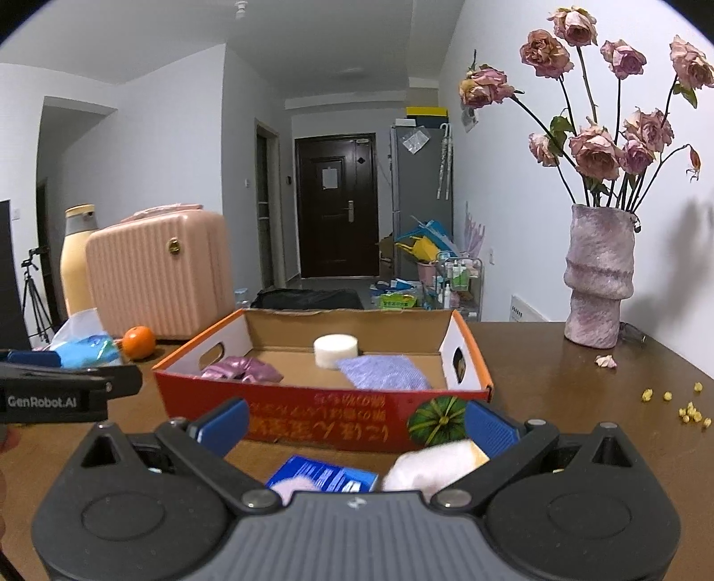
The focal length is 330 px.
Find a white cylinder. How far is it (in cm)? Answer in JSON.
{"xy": [330, 347], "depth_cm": 44.8}
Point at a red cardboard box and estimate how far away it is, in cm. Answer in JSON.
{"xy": [316, 406], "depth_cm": 27.5}
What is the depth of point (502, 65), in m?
1.161
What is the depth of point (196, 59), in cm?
207.0
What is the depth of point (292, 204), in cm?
449.8
